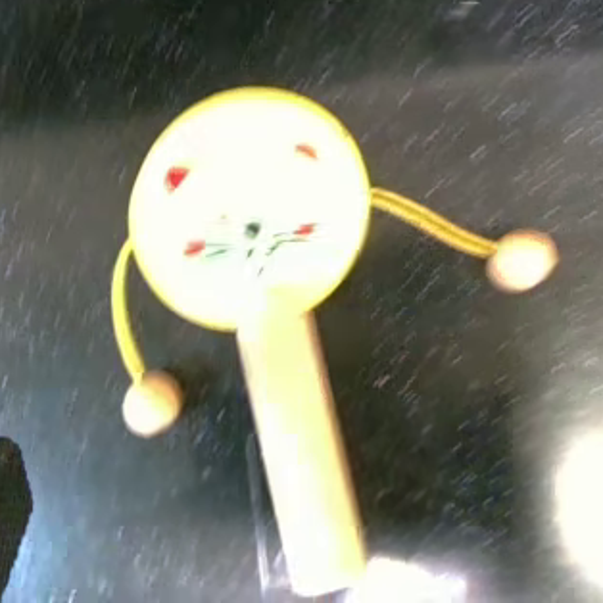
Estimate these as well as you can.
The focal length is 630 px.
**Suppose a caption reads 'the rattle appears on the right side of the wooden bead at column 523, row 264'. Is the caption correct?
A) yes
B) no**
B) no

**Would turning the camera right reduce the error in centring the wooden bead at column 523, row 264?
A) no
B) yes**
B) yes

